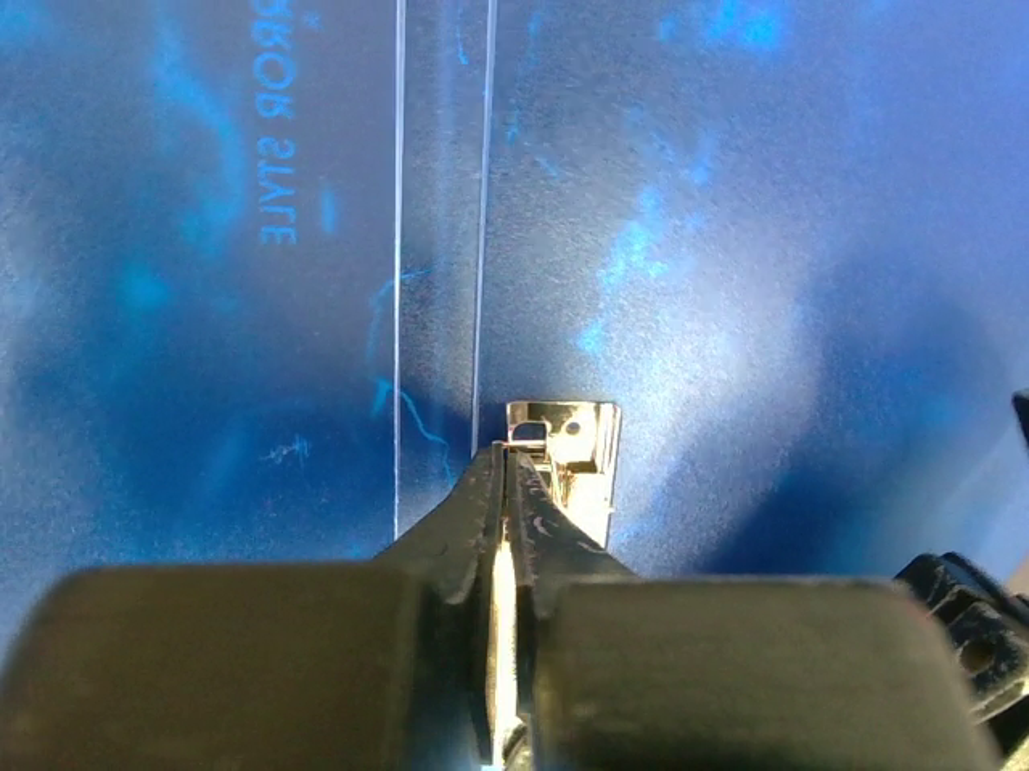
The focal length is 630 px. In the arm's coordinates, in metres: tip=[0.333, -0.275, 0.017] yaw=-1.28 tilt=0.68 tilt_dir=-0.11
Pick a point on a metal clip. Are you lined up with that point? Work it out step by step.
Metal clip: pixel (569, 437)
Spot straight below the gripper: (508, 472)
Offset right in the image ≈ 0.017 m
Offset up in the image ≈ 0.005 m
Image right, in the arm's axes = (cos(yaw), sin(yaw)) = (cos(-1.28), sin(-1.28)) = (0.287, -0.958)
Image up, in the arm's axes = (-sin(yaw), cos(yaw)) = (0.958, 0.287)
Move = offset right * image right + offset up * image up = 0.017 * (0.287, -0.958) + 0.005 * (0.958, 0.287) = (0.010, -0.015) m
Goal = tip + move = (0.333, -0.275) + (0.010, -0.015) = (0.343, -0.290) m
Length of the move = sqrt(0.010^2 + (-0.015)^2) = 0.018 m
Lined up (within 0.02 m)? 0.018 < 0.02, so yes
